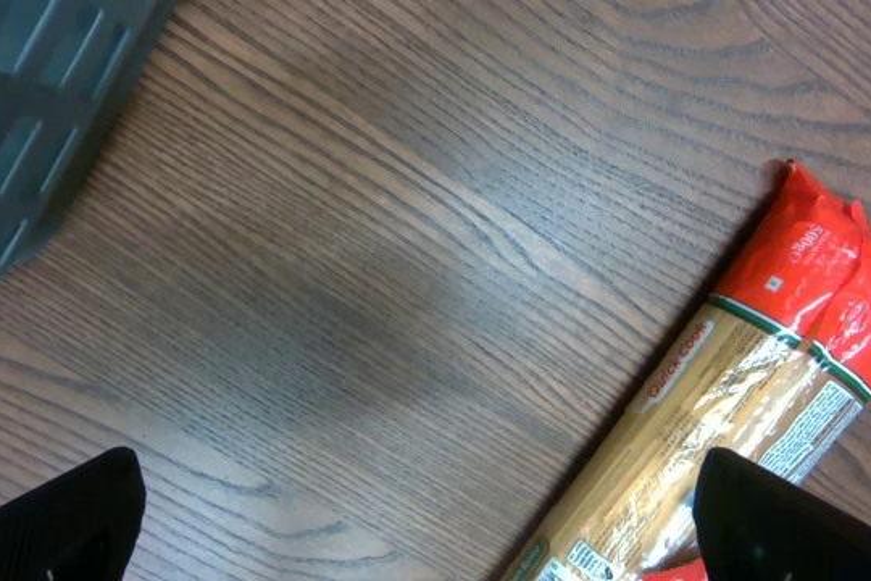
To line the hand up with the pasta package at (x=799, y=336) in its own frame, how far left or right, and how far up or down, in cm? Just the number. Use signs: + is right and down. 16.3, 4.0
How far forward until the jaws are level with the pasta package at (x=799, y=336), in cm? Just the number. 11.7
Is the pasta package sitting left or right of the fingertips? right
